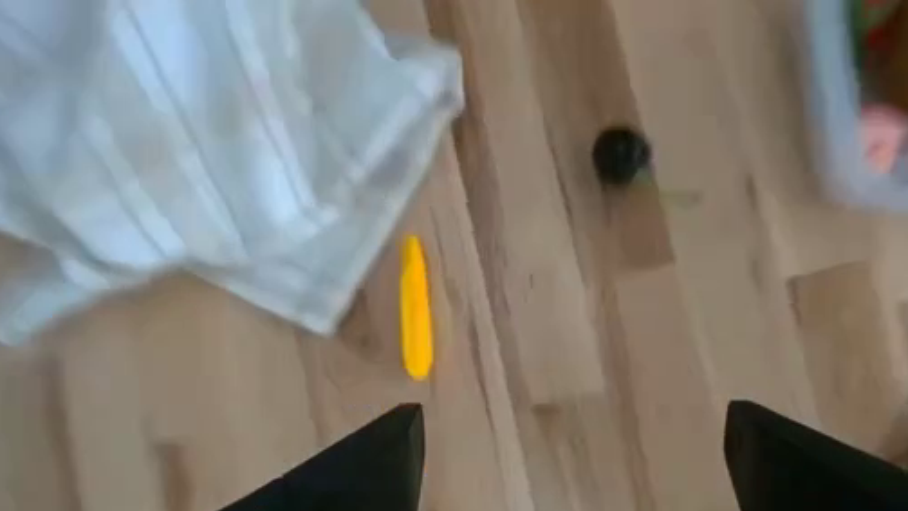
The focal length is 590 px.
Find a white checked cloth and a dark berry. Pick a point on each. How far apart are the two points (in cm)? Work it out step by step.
White checked cloth: pixel (179, 134), depth ≈ 24.5 cm
Dark berry: pixel (620, 152), depth ≈ 25.5 cm
Difference in the image plane ≈ 18.7 cm
Depth difference = 25.5 - 24.5 = 1.0 cm
Straight-line distance = sqrt(difference in the image plane^2 + depth difference^2) = sqrt(18.7^2 + 1.0^2) = 18.7 cm
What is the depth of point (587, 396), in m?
0.265
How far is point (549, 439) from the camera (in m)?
0.265
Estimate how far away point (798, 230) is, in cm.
26.0
